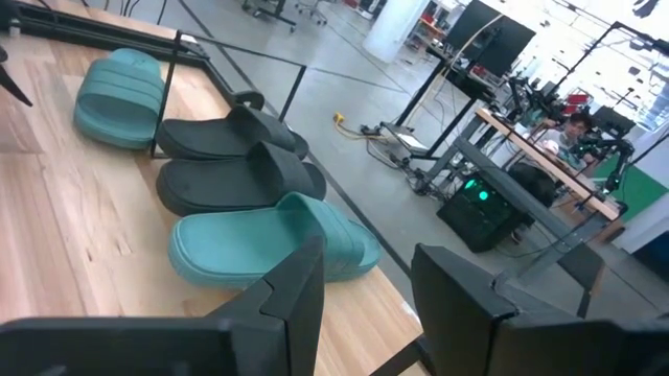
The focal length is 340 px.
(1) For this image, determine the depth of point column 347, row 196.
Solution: around 2.38 m
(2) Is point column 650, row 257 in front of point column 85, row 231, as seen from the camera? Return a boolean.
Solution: false
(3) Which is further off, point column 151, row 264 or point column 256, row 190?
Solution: point column 256, row 190
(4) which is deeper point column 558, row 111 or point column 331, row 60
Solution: point column 331, row 60
